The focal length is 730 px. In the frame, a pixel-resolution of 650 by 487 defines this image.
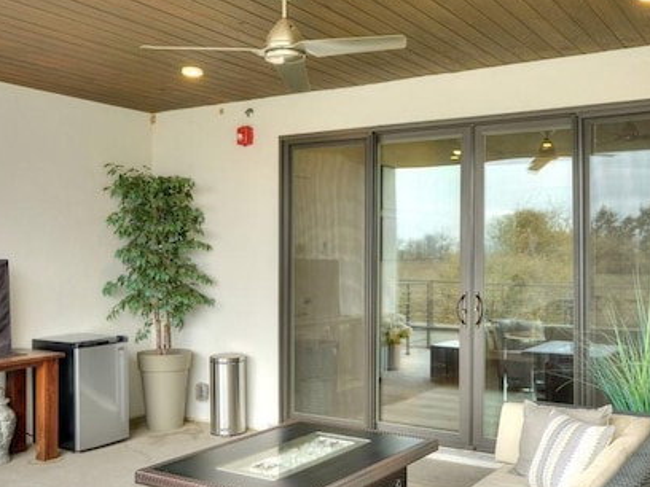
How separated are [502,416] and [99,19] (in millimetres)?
2944

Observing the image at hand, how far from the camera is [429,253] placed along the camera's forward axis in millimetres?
5240

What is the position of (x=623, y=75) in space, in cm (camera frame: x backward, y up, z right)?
(-445, 103, 183)

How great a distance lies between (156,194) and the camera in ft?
19.5

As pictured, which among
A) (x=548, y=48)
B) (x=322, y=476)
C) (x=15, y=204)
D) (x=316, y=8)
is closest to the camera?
(x=322, y=476)

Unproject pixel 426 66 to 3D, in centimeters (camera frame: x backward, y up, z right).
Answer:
(-488, 118, 67)

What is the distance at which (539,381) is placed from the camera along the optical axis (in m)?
4.81

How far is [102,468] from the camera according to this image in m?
4.89

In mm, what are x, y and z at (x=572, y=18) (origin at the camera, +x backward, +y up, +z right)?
(-3870, 1195, 1314)

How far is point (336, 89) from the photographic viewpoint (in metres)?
5.57

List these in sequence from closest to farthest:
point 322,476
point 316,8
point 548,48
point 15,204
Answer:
point 322,476, point 316,8, point 548,48, point 15,204

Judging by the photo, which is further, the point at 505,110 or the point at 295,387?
the point at 295,387

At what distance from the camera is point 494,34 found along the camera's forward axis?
4159 mm

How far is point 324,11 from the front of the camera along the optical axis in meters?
3.78

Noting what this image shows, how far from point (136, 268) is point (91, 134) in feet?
3.77

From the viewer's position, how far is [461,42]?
170 inches

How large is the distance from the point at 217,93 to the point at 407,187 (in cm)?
168

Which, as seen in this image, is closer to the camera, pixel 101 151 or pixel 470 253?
pixel 470 253

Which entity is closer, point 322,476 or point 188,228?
point 322,476

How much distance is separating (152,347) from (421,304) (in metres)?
2.56

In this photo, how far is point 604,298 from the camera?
4.55 m

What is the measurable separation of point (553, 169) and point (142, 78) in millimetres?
2914

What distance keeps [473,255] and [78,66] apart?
2.93m
